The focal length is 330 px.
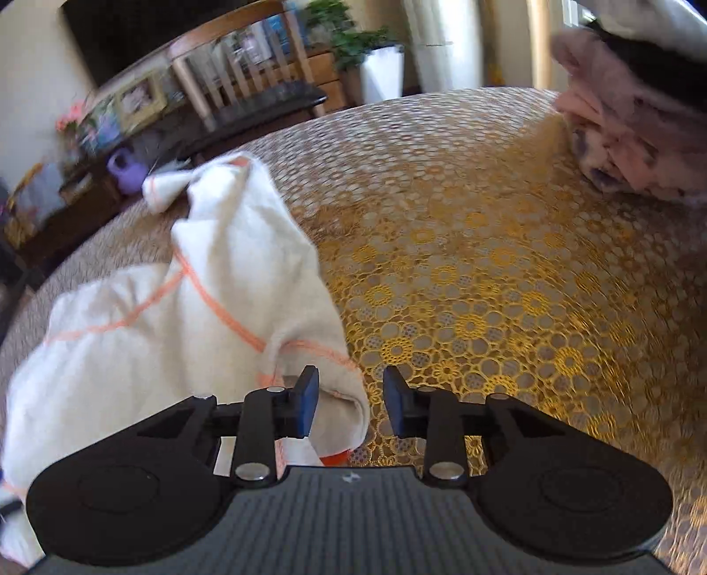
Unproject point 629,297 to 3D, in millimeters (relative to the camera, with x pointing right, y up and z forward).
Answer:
(193, 0, 170)

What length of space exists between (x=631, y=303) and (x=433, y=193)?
0.194 meters

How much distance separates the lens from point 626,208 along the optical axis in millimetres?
217

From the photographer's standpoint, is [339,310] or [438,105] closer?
[339,310]

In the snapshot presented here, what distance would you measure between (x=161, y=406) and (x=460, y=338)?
8.31 inches

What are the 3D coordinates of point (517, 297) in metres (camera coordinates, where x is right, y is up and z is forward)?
(0.109, 0.000, 0.199)

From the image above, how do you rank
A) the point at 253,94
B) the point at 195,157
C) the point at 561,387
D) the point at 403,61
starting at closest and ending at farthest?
the point at 561,387 → the point at 195,157 → the point at 253,94 → the point at 403,61

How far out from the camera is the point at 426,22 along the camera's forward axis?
3.402 feet

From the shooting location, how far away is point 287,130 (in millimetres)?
485

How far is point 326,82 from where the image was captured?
1255mm

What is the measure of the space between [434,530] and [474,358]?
15.1 centimetres

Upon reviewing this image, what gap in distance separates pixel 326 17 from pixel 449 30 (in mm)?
555

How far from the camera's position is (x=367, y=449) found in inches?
6.47

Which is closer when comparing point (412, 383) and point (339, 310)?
point (412, 383)

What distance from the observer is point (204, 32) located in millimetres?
743

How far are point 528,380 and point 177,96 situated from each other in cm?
192.1

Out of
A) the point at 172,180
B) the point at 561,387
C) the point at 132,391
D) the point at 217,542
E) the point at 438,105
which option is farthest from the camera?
the point at 438,105

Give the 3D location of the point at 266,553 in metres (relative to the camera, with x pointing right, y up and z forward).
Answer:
(-0.013, -0.038, 0.038)

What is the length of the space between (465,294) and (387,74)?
1461 millimetres

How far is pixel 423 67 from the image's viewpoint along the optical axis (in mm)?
1277

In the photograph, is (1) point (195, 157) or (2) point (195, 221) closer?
(2) point (195, 221)

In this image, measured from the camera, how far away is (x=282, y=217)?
0.284 metres

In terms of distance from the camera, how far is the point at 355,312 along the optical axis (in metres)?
0.225
